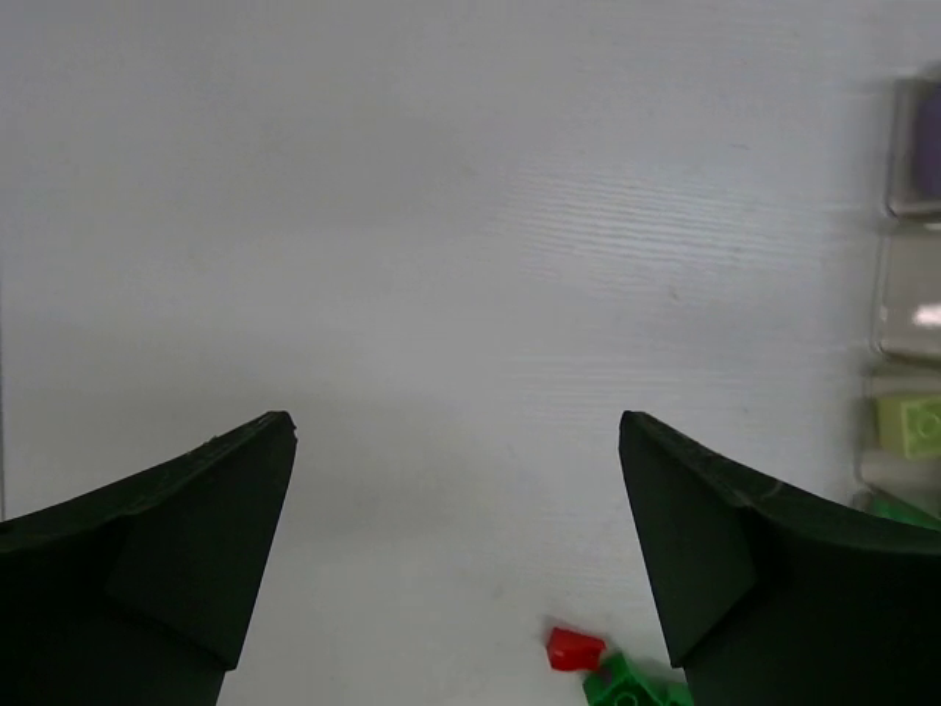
Input: After turning the image 90 degrees clockwise, is the small red lego at pixel x=574, y=650 above or below the green brick at pixel x=909, y=418? Answer in JSON.
Output: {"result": "above"}
Input: If the camera image were flipped horizontally, on which side of the small red lego at pixel x=574, y=650 would the green brick at pixel x=909, y=418 appear, left or right? Answer in JSON.
Output: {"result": "left"}
